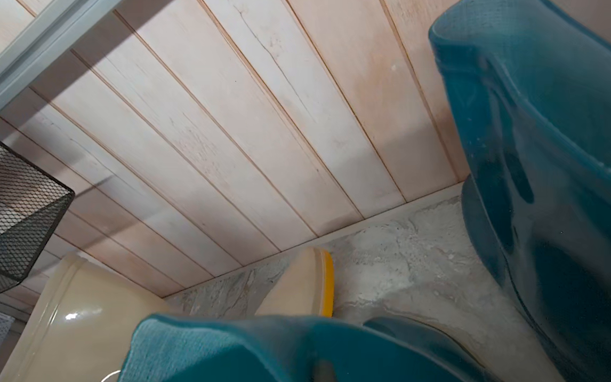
between the spot at (212,253) and the spot at (477,118) which is further from camera

the spot at (212,253)

Depth reading at the spot at (31,168) (cm)?

roughly 41.4 cm

How far does the spot at (133,71) lie from the point of view of this shot (cm)?

roughly 38.9 cm

depth of the spot at (217,53)
[cm]

roughly 36.8 cm

